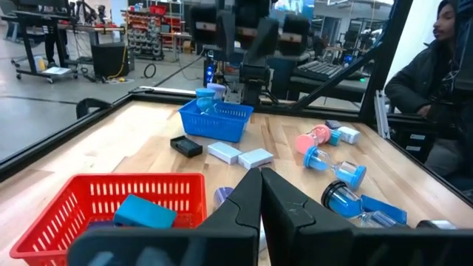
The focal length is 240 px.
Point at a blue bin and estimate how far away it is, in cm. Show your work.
Pixel: (216, 123)
Opposite edges: (180, 115), (246, 124)
Apparent size = √((246 - 180)² + (124 - 115)²) = 67 px
Real size ≈ 14.5 cm
Distance from the camera = focal length × real size / apparent size = 240 × 14.5 / 67 = 51.9 cm
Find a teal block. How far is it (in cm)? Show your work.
Pixel: (145, 211)
Opposite edges: (116, 210), (175, 212)
Apparent size = √((175 - 116)² + (212 - 210)²) = 59 px
Real size ≈ 6.5 cm
Distance from the camera = focal length × real size / apparent size = 240 × 6.5 / 59 = 26.4 cm
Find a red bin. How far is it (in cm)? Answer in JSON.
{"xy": [89, 199], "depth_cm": 28.4}
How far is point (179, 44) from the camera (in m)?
5.525
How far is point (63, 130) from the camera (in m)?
0.467
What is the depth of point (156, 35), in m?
5.129
